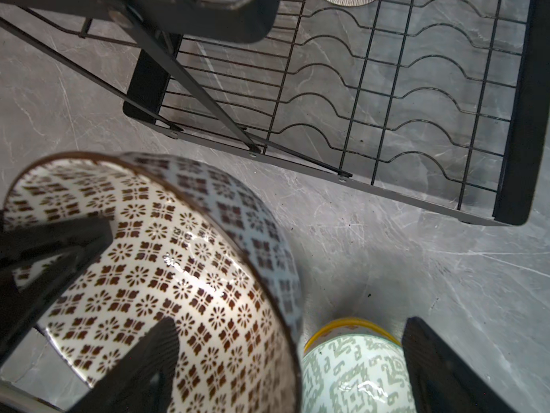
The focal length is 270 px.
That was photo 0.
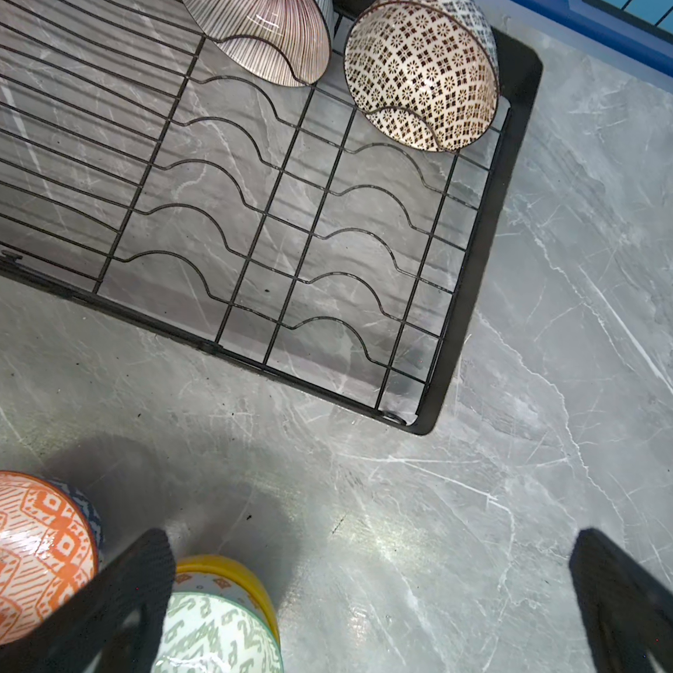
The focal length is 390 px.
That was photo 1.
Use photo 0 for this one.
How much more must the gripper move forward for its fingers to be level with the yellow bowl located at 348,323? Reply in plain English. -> 9.6 centimeters.
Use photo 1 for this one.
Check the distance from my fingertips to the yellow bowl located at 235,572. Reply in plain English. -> About 21.0 centimeters straight-line.
